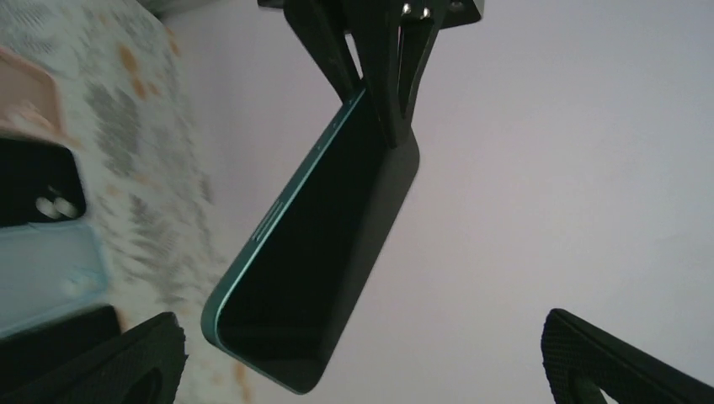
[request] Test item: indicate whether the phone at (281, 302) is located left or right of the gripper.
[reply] left
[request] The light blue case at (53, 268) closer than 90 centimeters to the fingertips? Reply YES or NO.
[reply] YES
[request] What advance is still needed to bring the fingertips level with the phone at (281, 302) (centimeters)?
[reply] approximately 3.2 centimeters
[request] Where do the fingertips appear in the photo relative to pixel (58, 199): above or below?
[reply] below
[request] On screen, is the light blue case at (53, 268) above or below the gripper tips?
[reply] above
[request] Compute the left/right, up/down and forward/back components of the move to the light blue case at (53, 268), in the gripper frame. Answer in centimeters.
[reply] left by 27.6 centimeters, down by 11.5 centimeters, forward by 18.2 centimeters
